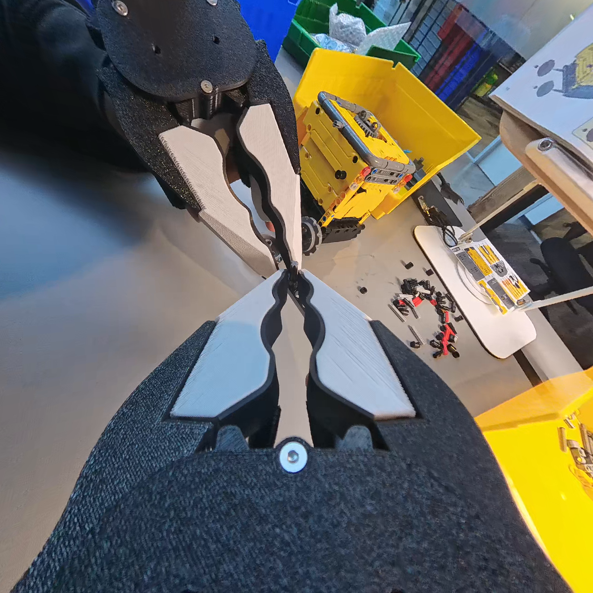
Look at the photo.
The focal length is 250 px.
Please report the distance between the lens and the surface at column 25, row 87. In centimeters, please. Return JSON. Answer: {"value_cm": 18.6}
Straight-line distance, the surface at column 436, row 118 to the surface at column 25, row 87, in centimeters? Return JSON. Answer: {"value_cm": 58.0}
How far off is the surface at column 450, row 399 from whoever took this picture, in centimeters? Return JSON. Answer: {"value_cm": 6.8}
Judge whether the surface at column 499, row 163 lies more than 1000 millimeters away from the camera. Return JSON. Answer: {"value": true}
